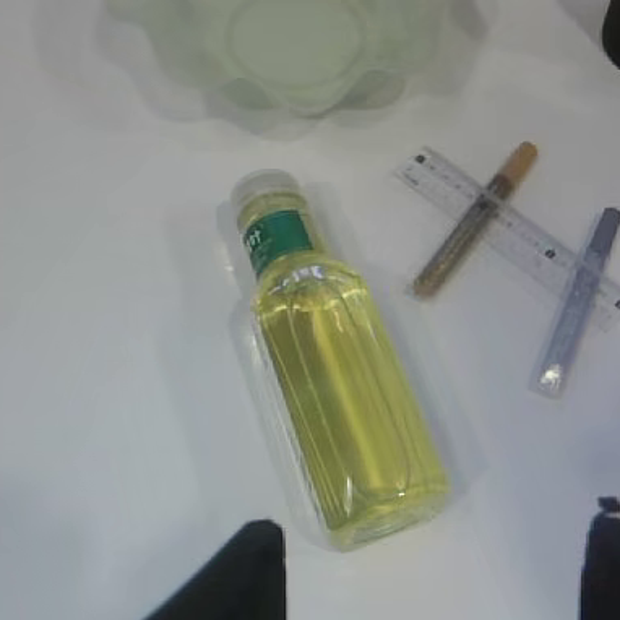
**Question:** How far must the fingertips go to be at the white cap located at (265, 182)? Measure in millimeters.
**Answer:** 347 millimeters

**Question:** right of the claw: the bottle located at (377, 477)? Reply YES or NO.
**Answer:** NO

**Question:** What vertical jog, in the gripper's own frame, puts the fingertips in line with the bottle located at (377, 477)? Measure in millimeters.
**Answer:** 102 millimeters down

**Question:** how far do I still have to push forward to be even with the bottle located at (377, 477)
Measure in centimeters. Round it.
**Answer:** 21 centimeters

